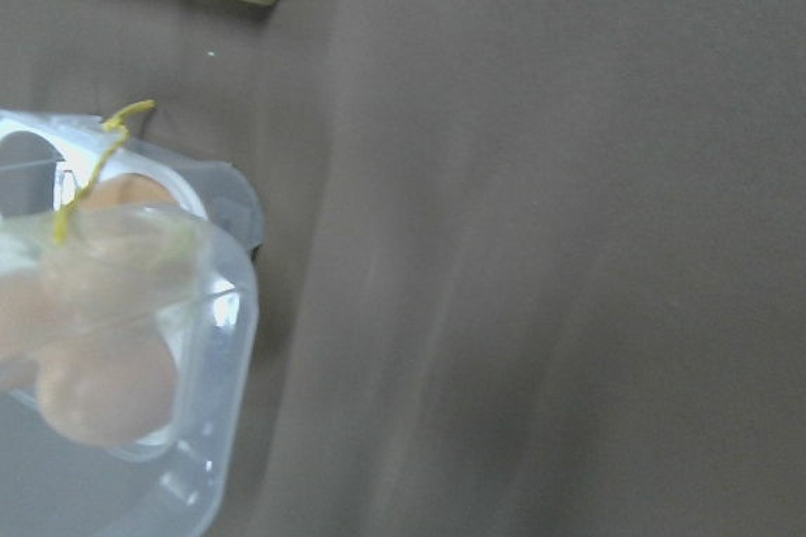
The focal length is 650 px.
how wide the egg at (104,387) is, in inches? I'd put it at 1.6 inches.
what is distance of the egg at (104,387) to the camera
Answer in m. It's about 0.194 metres away.
